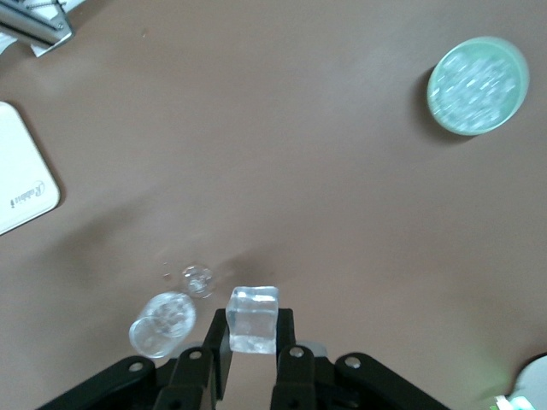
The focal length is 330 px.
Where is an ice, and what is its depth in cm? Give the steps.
Pixel: (251, 311)
Endpoints: (252, 287), (252, 353)
Size in the image = 353 − 287 = 66 px
True size ≈ 2.9 cm
Distance = focal length × true size ÷ size in the image = 330 × 2.9 ÷ 66 = 14.5 cm
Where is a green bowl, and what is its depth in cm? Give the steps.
Pixel: (464, 108)
Endpoints: (448, 52), (507, 119)
Size in the image = √((507 − 448)² + (119 − 52)²) = 89 px
True size ≈ 13.3 cm
Distance = focal length × true size ÷ size in the image = 330 × 13.3 ÷ 89 = 49.3 cm
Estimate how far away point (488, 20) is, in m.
0.51
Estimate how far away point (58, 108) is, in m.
0.62
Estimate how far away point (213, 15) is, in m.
0.56
